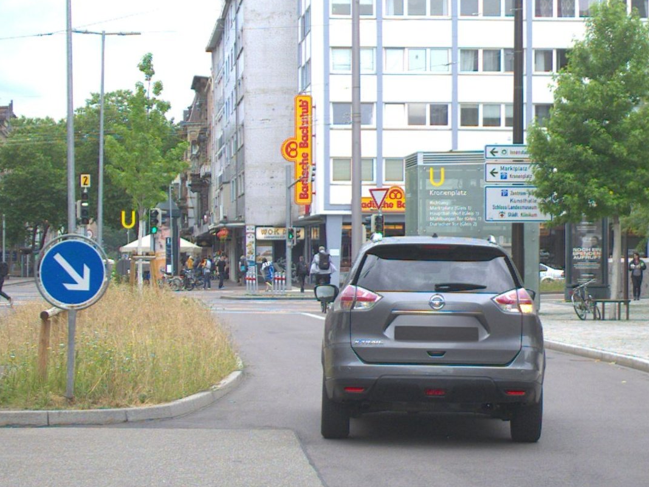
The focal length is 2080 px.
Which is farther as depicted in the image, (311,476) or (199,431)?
(199,431)

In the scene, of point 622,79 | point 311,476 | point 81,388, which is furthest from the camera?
point 622,79

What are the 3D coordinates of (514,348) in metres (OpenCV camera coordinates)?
(1.45, 0.80, 15.93)

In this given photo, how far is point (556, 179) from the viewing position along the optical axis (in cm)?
5050

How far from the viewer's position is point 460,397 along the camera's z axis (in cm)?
1598

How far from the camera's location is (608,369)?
28506 mm

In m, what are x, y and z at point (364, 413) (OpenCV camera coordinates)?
(0.32, 1.34, 16.53)

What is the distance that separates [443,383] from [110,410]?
3914 mm

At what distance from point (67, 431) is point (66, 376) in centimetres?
197

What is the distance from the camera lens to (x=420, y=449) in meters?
16.5

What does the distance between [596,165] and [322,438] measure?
110 ft

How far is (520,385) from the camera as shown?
625 inches

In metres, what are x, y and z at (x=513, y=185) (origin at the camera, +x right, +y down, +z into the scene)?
(4.91, -1.50, 54.02)

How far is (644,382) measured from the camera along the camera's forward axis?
25.8 m

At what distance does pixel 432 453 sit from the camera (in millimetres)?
16044

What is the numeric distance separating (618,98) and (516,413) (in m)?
33.8

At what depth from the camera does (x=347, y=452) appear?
16.1 m

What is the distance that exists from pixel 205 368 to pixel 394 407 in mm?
6057

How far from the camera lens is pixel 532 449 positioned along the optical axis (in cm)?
1665

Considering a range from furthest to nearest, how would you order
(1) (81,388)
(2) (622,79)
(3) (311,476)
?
1. (2) (622,79)
2. (1) (81,388)
3. (3) (311,476)

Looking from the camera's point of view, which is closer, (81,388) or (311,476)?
(311,476)

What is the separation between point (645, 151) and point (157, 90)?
14.6m

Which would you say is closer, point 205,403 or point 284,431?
point 284,431
